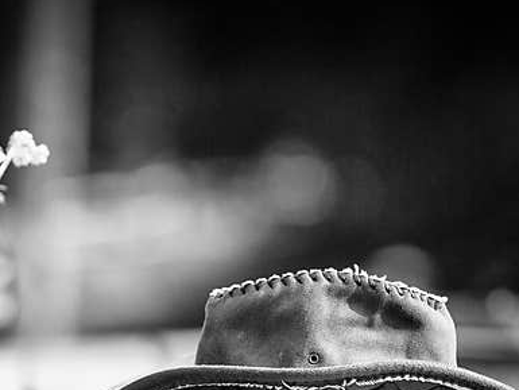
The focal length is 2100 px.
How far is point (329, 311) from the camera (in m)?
1.555
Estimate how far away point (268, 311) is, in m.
1.572
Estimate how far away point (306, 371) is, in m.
1.511
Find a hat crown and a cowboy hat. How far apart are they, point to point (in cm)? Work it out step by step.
Hat crown: pixel (325, 323), depth ≈ 155.1 cm
Cowboy hat: pixel (324, 371), depth ≈ 150.7 cm
Offset in the image plane ≈ 3.6 cm
Depth offset = 155.1 - 150.7 = 4.4 cm
Total distance = sqrt(offset in the image plane^2 + depth offset^2) = sqrt(3.6^2 + 4.4^2) = 5.7 cm
